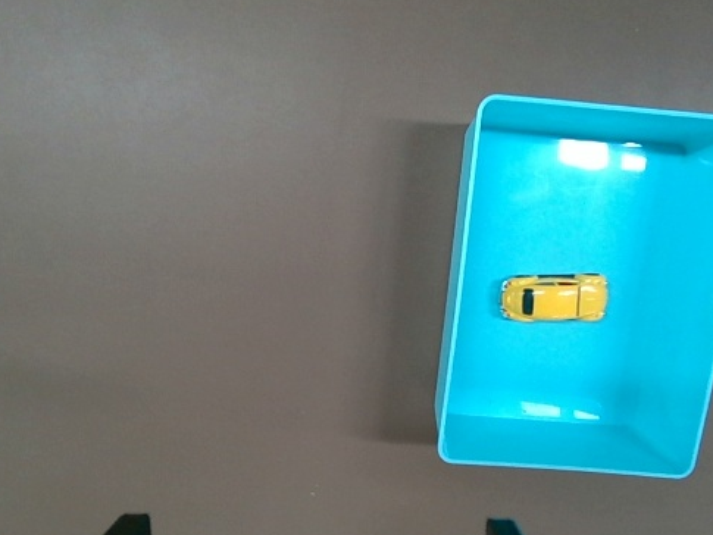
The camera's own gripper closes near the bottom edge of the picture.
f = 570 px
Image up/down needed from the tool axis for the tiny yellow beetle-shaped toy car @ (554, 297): Up.
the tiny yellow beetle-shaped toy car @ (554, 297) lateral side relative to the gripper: Right.
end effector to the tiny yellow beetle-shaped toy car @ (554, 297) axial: 39.7 cm.
